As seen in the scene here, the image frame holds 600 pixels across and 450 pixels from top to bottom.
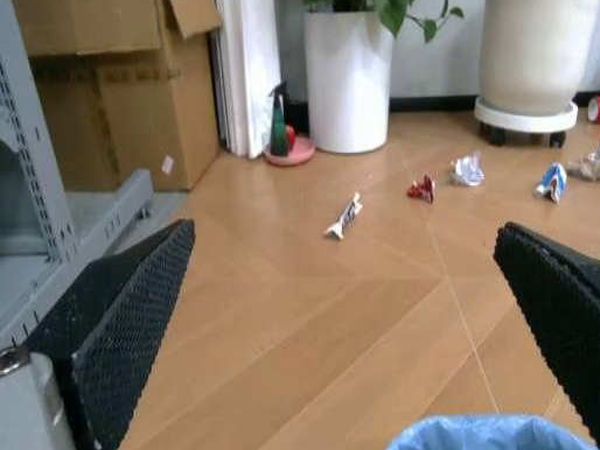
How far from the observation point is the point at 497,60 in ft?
4.77

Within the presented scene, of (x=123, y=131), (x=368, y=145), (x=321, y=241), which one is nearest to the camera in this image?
(x=321, y=241)

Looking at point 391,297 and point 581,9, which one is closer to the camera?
point 391,297

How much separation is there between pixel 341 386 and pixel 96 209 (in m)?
0.96

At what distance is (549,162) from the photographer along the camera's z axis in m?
1.36

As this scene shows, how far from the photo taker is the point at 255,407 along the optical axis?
2.106 feet

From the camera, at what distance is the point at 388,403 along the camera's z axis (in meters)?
0.63

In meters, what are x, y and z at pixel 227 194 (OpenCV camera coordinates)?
(-0.250, -0.080, 1.317)

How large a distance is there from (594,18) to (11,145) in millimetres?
1788

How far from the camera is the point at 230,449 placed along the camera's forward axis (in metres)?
0.59

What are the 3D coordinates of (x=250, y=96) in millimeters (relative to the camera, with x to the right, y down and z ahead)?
(-192, -377, 1485)

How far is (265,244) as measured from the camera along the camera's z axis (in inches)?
41.18

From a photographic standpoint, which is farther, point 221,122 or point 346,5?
point 221,122

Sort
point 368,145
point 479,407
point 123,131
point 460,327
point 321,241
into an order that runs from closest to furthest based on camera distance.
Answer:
point 479,407 < point 460,327 < point 321,241 < point 123,131 < point 368,145

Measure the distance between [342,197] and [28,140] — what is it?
832mm

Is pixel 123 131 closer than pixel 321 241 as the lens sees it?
No

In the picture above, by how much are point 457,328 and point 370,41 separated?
93.9 centimetres

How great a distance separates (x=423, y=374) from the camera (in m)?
0.67

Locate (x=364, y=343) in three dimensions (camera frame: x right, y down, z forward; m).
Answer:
(0.128, 0.175, 0.738)

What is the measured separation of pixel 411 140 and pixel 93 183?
125.5 centimetres

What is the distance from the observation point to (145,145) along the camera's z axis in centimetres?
128.2

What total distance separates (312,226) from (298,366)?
0.45 metres

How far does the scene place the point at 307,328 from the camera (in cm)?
78.4
